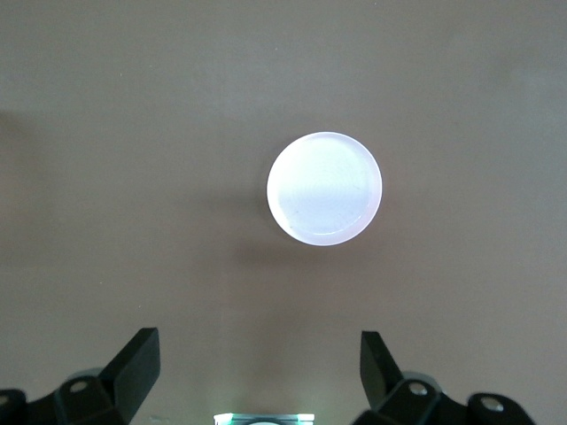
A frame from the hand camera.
Question: Checking: how far is the pale plate at column 324, row 188 from my camera right now? Measure in inches. Answer in JSON.
Answer: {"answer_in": 22.1}

Question: What's the range from the camera to the spot at column 224, row 301? Measure in inches. Answer in JSON.
Answer: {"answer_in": 23.9}

Question: Depth of the spot at column 371, row 92 from the viewer? Measure in inches. Answer in JSON.
Answer: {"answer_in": 21.1}

Question: In terms of distance from the camera, does the spot at column 398, row 374 exceed the spot at column 229, row 392? Answer in JSON.
Answer: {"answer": false}

Question: Distance of the spot at column 292, row 371 from the lens? Measure in inches. Answer in JSON.
Answer: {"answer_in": 25.2}

Question: How far do you reckon the spot at column 398, row 374 is from the pale plate at column 324, row 188? Measure in inches. Answer in JSON.
Answer: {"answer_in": 18.0}

